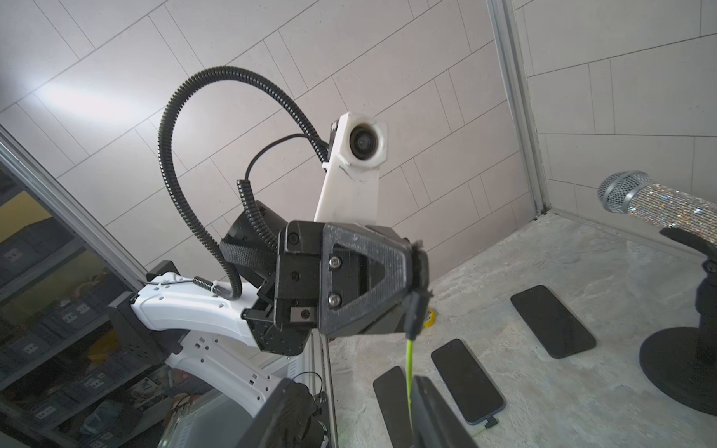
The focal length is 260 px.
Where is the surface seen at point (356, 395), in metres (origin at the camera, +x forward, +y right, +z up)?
(0.566, -0.006, -0.359)

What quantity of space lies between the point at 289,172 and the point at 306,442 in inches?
21.26

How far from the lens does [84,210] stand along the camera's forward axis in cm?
60.3

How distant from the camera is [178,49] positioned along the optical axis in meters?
0.545

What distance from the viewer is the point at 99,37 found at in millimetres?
518

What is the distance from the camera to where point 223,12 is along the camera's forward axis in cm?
54.0

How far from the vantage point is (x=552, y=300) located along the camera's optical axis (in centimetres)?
52.1

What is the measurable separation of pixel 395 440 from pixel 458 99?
0.710 m

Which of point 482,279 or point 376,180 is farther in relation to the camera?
point 482,279

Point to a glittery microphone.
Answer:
[669, 206]

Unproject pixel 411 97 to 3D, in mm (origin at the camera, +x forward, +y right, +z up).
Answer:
(653, 125, 284)

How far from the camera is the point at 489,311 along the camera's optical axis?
57.7 centimetres

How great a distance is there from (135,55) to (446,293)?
851mm

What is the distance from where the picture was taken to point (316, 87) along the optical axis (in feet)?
1.996

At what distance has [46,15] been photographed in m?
0.497

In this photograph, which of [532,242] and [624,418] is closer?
[624,418]

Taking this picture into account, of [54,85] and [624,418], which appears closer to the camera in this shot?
[624,418]

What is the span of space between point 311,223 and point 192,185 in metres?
0.582
